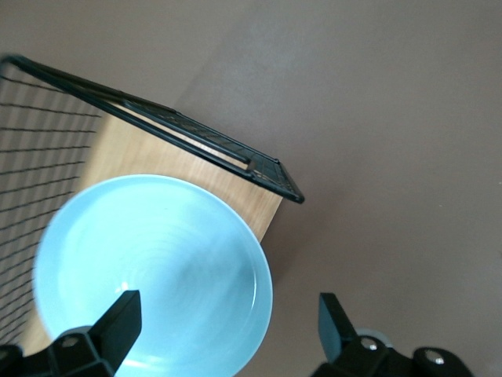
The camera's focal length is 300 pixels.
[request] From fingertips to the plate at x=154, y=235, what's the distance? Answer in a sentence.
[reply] The gap from the gripper tips to the plate at x=154, y=235 is around 108 mm.
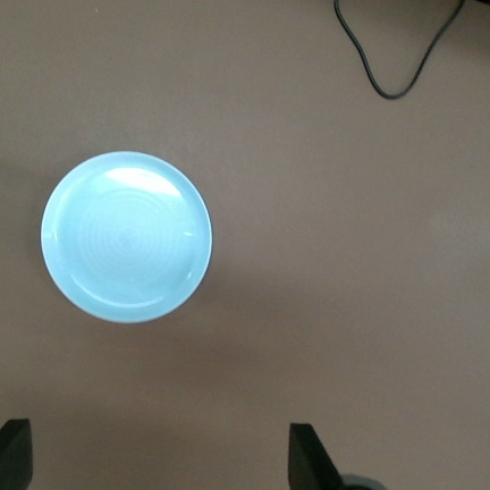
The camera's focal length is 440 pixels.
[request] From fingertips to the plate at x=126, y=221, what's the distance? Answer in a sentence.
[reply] The gap from the gripper tips to the plate at x=126, y=221 is around 351 mm.
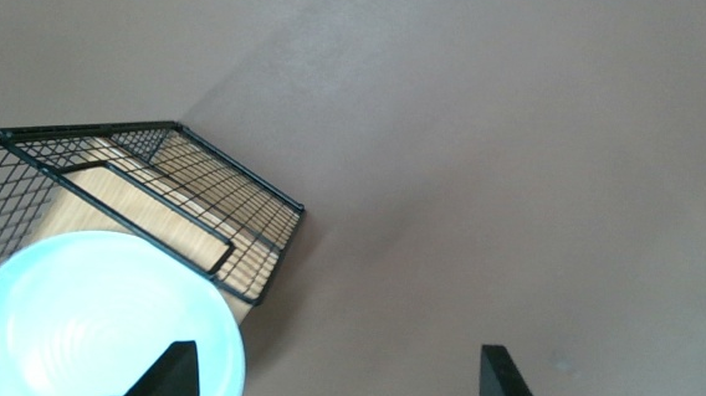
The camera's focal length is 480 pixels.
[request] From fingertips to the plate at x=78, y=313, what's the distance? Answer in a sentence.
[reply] The gap from the gripper tips to the plate at x=78, y=313 is around 266 mm.
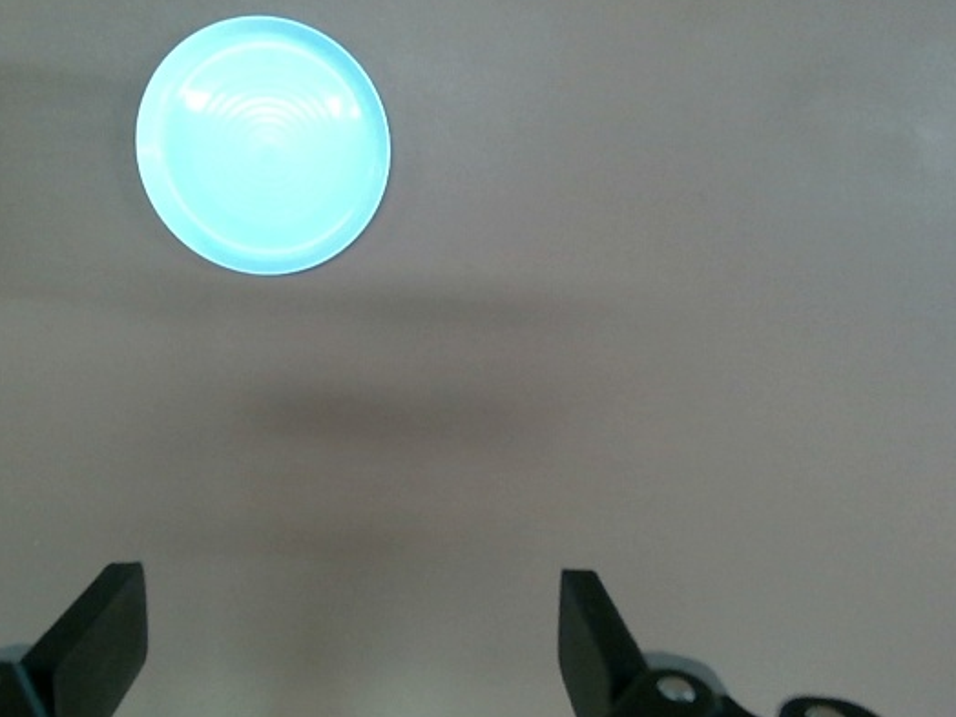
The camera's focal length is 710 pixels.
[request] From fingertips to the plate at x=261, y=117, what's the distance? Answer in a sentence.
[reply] The gap from the gripper tips to the plate at x=261, y=117 is around 436 mm.
